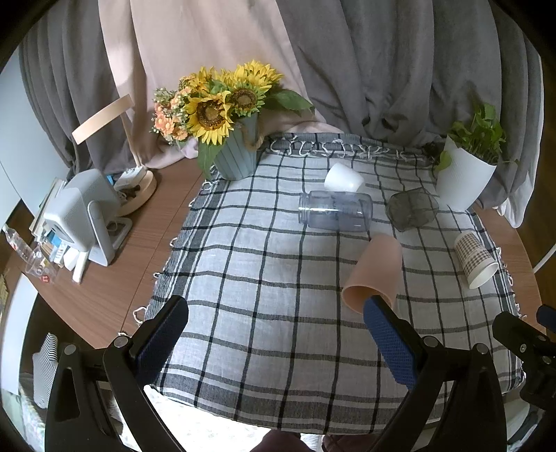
Which is at less depth: the lamp @ <142, 190> or the pink cup @ <374, 271>?
the pink cup
What's the z-distance of the surface at <231, 402> from the camera?
~21.5 centimetres
How far away does the surface at <360, 251> sit from the point where this was shot?
~34.5 centimetres
Estimate the true distance between the small white cup @ <344, 178> and the surface at <204, 228>.
~29.3 centimetres
What distance is there between the pink cup @ <374, 271> and the sunflower pot @ <236, 153>?
~36.5 centimetres
I want to know how far the sunflower pot @ <236, 153> is from the camera.
~44.1 centimetres
